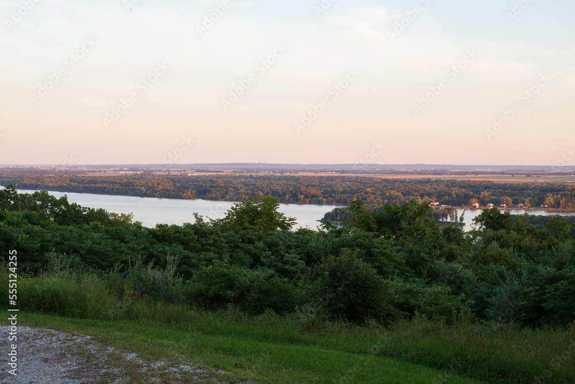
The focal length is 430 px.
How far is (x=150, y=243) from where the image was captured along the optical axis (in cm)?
1408

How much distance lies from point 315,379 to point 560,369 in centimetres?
307

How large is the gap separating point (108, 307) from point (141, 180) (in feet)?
191

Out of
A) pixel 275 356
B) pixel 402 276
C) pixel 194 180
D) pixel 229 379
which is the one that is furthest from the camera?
pixel 194 180

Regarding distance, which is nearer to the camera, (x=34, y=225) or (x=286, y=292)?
(x=286, y=292)

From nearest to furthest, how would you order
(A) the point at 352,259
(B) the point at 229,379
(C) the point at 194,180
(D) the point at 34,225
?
(B) the point at 229,379 < (A) the point at 352,259 < (D) the point at 34,225 < (C) the point at 194,180

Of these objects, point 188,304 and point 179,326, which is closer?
point 179,326

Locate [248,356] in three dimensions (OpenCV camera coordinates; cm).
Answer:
(-53, 226, 596)

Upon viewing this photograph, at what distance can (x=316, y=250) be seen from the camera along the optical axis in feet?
46.0

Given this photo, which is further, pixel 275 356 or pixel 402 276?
pixel 402 276

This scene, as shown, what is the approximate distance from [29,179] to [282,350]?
69888mm

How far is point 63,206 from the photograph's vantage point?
22.4 meters

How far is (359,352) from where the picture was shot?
6605 mm

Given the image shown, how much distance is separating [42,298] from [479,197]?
42435mm

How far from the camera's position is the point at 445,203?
41.6 metres

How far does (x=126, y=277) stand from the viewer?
1102cm

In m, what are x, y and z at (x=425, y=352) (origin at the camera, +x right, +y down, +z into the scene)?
(2.01, 2.34, 6.31)

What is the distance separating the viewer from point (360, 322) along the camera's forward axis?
8.37 meters

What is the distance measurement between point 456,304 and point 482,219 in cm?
1835

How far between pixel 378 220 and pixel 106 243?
11416 millimetres

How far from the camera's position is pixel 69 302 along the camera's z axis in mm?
7992

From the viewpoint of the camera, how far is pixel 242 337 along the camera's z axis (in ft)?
23.4

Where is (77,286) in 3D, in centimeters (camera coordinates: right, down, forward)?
(-403, 182, 830)
